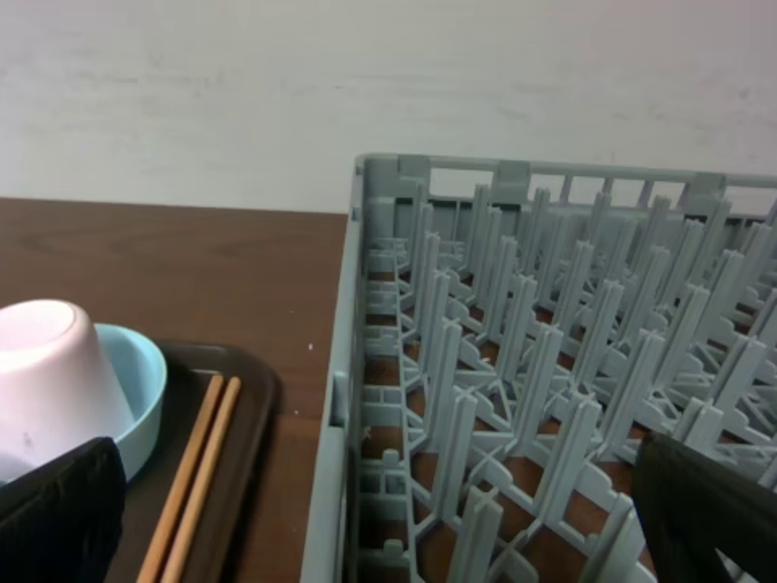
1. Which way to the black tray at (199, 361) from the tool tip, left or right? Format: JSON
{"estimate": "left"}
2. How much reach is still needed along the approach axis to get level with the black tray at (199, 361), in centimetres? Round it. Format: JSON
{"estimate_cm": 24}
